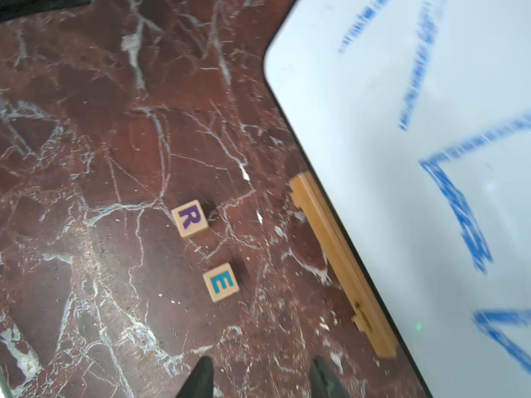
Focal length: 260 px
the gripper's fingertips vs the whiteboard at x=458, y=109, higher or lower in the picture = lower
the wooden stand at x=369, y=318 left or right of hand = right
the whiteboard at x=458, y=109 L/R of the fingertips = right
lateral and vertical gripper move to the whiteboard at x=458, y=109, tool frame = right by 5.0 inches and up by 3.0 inches
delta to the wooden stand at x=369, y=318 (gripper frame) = right by 4.2 inches, down by 4.1 inches and forward by 4.9 inches
